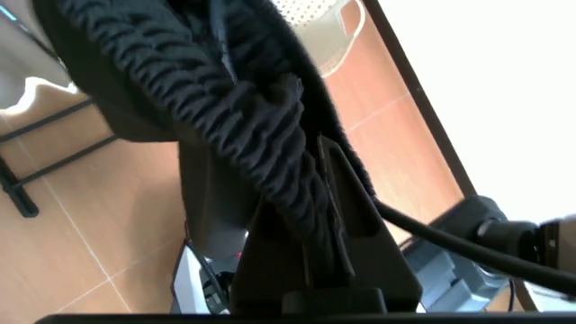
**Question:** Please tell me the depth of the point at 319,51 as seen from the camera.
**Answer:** About 50.7 inches

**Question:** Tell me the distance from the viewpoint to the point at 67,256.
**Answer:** About 41.5 inches

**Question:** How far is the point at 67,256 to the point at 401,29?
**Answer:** About 68.9 inches

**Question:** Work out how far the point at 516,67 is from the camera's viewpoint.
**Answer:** About 45.1 inches

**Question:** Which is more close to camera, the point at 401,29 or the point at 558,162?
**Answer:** The point at 558,162

